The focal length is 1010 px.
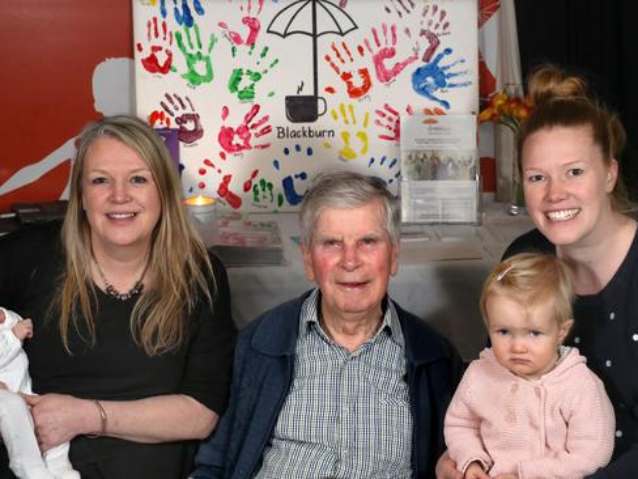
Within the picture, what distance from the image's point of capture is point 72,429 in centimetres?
204

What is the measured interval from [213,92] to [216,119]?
3.4 inches

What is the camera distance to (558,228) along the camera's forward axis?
1.94 meters

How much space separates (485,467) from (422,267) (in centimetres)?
89

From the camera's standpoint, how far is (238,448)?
2.09 meters

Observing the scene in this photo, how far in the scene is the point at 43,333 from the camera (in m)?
2.15

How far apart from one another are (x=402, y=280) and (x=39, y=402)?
104cm

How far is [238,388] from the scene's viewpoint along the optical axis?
2.14m

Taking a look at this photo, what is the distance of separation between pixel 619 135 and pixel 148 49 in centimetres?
163

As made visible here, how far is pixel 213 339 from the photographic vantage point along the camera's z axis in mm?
2154

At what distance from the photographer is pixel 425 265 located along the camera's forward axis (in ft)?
8.87

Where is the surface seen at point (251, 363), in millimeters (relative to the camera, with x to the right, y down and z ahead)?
(-142, 260, 2117)

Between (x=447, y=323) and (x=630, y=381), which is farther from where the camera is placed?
(x=447, y=323)

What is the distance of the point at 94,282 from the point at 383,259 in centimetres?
64

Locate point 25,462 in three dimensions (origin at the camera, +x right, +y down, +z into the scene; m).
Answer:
(-0.59, 0.45, 2.00)

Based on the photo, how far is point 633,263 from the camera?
6.43 feet

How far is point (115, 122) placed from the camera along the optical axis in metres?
2.15

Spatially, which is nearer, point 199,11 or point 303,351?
point 303,351

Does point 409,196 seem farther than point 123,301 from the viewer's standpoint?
Yes

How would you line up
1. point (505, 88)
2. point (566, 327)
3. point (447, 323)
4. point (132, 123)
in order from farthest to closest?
point (505, 88) → point (447, 323) → point (132, 123) → point (566, 327)

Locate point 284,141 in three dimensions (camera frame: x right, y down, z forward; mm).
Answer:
(-111, -311, 3215)

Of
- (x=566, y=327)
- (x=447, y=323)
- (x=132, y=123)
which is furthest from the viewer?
(x=447, y=323)

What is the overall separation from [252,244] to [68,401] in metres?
0.89
